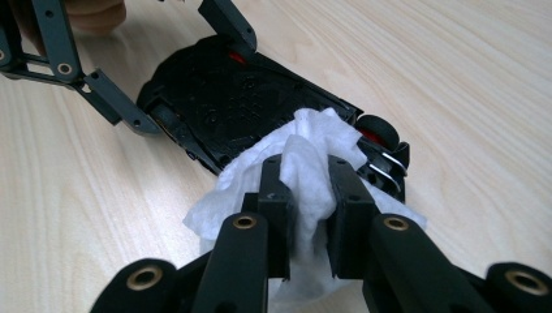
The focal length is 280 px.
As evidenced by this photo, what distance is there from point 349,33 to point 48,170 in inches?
8.88

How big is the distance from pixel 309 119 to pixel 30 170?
0.169 metres

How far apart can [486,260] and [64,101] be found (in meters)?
0.266

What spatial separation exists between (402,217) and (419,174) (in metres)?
0.098

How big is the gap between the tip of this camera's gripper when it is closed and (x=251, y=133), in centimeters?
3.5

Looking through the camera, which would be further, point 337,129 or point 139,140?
point 139,140

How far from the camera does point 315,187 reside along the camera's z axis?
0.257 ft

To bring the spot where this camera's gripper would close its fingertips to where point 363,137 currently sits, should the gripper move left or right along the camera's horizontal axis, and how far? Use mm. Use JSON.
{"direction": "right", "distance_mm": 25}

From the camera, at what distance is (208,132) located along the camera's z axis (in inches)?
5.41

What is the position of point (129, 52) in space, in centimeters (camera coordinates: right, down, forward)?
(-11.4, -8.1, 21.9)

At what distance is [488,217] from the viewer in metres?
0.141

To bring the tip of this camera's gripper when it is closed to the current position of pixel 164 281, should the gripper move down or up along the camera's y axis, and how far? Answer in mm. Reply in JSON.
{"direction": "down", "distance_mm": 17}

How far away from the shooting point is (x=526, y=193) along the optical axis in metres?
0.147

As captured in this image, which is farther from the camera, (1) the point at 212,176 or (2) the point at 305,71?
(2) the point at 305,71

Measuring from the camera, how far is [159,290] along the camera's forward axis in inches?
2.05

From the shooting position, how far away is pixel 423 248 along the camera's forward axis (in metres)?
0.058

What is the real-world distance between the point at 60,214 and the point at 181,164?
6.7 centimetres

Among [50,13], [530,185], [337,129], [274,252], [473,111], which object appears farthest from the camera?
[473,111]

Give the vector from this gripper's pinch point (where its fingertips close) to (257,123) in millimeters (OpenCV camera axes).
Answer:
(-18, -23, 25)

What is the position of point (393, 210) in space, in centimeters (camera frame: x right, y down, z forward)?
(3.7, 1.7, 8.9)

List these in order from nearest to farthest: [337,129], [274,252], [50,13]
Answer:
[274,252] < [337,129] < [50,13]

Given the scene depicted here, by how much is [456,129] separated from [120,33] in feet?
0.855

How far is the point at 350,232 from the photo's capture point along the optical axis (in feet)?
0.235

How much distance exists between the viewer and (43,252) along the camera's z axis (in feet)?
0.455

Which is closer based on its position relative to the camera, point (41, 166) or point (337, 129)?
point (337, 129)

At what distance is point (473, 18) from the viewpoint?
0.228 meters

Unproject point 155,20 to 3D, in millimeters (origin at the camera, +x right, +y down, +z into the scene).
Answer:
(-103, -117, 241)
